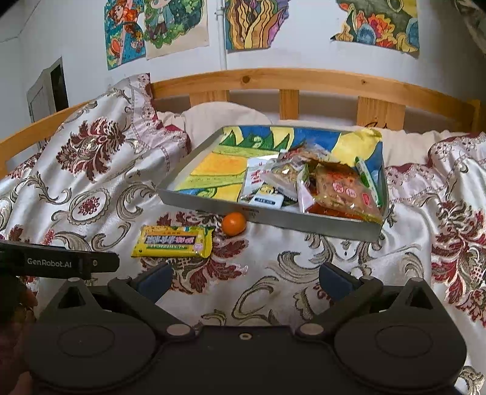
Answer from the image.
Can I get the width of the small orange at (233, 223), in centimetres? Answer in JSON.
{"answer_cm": 3.4}
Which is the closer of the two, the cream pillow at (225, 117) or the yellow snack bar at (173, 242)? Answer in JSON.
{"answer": "yellow snack bar"}
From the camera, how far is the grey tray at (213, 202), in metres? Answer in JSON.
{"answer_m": 0.320}
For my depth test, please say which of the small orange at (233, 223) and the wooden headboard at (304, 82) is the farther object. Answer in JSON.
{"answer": "wooden headboard"}
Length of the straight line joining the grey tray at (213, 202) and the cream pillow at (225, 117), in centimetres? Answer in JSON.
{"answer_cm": 31.0}
